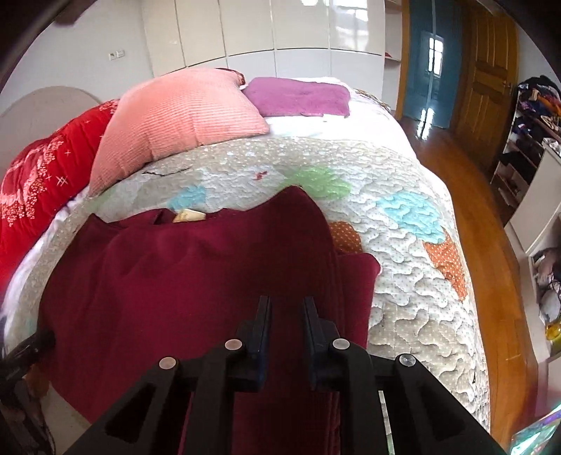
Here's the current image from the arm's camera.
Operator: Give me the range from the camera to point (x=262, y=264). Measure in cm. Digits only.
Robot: 16.1
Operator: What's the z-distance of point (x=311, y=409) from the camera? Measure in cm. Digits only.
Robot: 9.6
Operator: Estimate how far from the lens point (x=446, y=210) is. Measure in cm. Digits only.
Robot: 30.4
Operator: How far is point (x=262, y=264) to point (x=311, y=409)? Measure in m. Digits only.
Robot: 0.107
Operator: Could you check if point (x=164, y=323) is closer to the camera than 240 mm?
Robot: yes
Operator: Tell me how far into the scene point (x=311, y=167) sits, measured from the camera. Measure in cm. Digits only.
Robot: 30.1
